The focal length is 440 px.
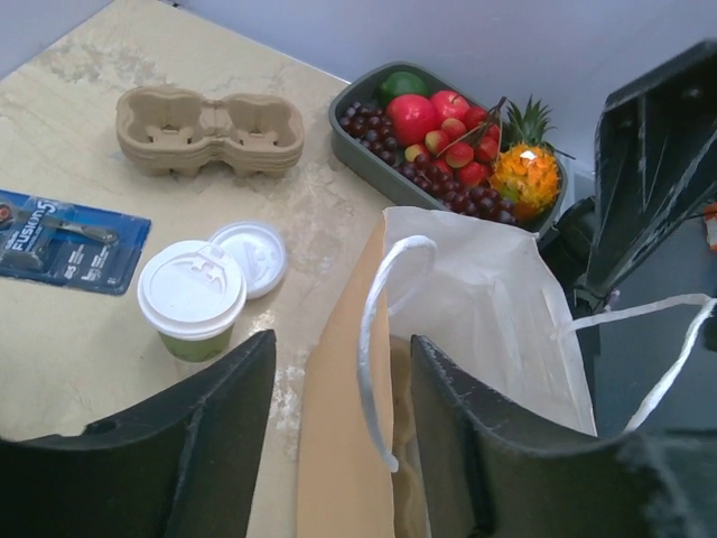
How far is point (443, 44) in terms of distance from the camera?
0.72m

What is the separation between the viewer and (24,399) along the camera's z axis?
0.39m

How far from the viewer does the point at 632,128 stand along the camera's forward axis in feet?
0.61

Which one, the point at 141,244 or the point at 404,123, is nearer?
the point at 141,244

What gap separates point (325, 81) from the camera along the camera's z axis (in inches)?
29.31

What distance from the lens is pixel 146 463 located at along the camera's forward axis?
0.06 m

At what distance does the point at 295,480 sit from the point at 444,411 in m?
0.38

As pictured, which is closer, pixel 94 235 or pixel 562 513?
pixel 562 513

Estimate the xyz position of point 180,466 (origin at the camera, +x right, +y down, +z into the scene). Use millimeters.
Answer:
(-29, 31, 68)

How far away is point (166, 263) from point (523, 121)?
555 mm

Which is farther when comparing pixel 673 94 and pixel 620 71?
pixel 620 71

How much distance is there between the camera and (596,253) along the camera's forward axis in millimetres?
189

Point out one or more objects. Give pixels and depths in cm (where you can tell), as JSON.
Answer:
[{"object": "blue packet", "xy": [62, 238], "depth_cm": 46.6}, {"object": "fruit tray", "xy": [350, 144], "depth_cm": 59.7}, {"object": "loose lid", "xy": [255, 256], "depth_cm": 50.1}, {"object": "white handle", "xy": [631, 314]}, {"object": "takeout coffee", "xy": [191, 297], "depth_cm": 35.4}]

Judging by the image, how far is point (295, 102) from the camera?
0.69m

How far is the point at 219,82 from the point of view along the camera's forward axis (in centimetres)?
66.8

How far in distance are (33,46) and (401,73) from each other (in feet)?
1.72

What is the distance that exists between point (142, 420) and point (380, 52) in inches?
31.44

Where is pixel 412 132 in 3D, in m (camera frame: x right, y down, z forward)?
(0.070, -0.209, 0.651)
